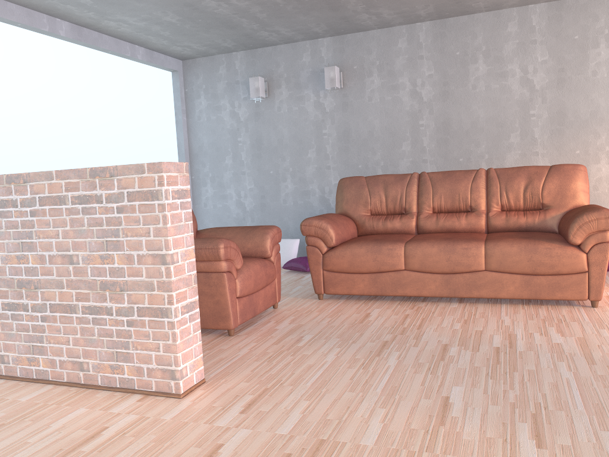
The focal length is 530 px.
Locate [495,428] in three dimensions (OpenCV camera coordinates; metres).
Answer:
(0.70, 0.73, 1.93)

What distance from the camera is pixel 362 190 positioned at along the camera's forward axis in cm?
469

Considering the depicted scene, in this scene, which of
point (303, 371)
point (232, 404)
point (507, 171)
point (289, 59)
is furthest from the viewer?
point (289, 59)

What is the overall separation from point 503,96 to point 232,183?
3.10 meters

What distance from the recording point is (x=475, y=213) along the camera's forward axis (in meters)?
4.29

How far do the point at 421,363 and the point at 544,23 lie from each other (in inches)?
151

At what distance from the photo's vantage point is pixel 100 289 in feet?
8.10

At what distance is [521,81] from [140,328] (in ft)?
14.1

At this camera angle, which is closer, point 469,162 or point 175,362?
point 175,362

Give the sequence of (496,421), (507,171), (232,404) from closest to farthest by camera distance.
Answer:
1. (496,421)
2. (232,404)
3. (507,171)

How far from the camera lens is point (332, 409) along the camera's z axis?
2162 mm

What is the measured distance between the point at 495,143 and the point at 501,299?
1965mm

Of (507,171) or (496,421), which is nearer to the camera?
(496,421)

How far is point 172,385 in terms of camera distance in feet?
7.81

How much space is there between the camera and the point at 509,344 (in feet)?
9.36

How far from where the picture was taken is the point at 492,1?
480 centimetres

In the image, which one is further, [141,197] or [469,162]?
[469,162]

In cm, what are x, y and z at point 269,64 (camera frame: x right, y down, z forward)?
(-40, -185, 595)

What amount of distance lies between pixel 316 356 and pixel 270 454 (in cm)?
102

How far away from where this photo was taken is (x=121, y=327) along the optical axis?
2450 mm

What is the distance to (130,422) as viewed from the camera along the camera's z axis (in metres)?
2.15

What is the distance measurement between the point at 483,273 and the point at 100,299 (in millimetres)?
2524

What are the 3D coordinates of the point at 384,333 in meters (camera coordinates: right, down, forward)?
(0.48, 0.63, 3.18)
